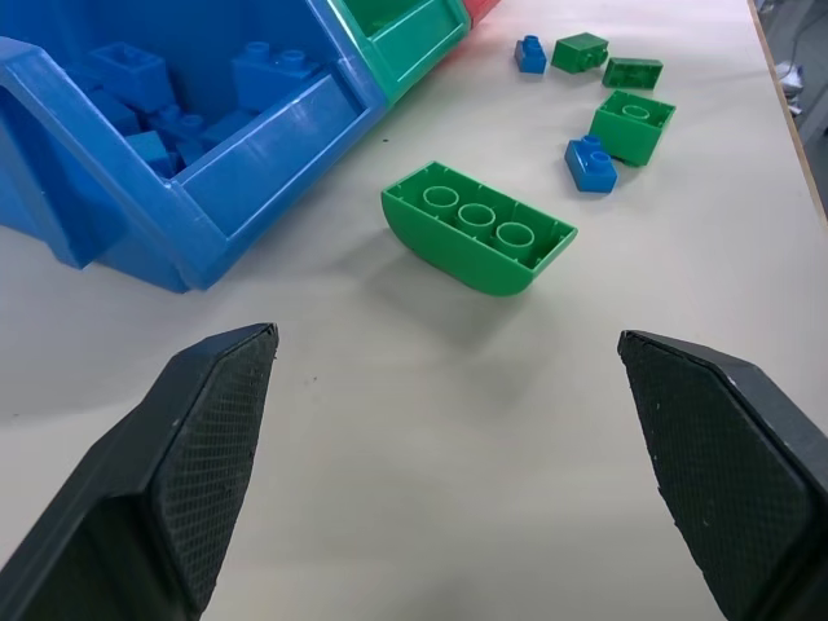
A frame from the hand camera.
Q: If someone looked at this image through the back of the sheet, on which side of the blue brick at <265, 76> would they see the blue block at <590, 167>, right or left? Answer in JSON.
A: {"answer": "left"}
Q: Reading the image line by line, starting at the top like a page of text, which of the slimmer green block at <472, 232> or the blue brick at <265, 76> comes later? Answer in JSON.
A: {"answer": "the slimmer green block"}
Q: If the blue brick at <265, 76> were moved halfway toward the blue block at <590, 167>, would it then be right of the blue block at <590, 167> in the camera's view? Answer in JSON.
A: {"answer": "no"}
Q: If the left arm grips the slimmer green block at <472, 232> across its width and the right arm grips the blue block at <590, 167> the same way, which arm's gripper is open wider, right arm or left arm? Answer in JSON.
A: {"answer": "left arm"}
